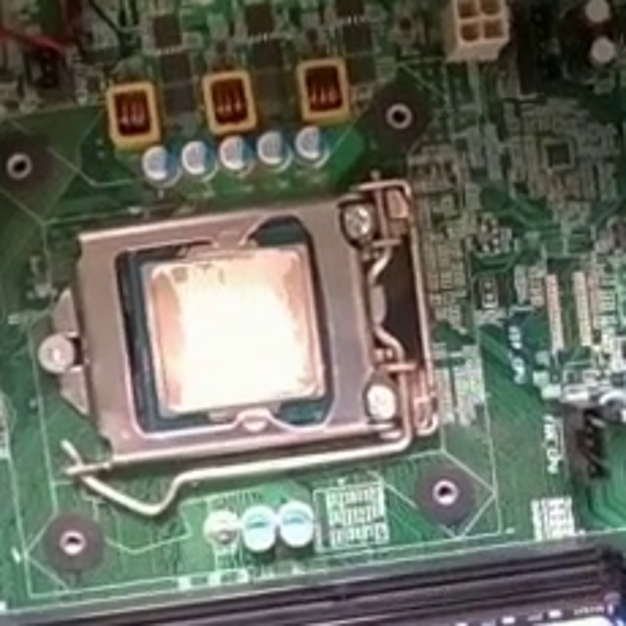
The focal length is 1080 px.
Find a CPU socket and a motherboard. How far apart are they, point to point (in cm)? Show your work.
CPU socket: pixel (243, 338), depth ≈ 20.9 cm
Motherboard: pixel (134, 126), depth ≈ 20.6 cm
Gap across the image ≈ 4.6 cm
Depth gap = 20.9 − 20.6 = 0.3 cm
Straight-line distance = √(gap across the image² + depth gap²) = √(4.6² + 0.3²) = 4.6 cm
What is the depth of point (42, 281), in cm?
21.2
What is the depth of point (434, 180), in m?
0.212
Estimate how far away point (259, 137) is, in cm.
21.0
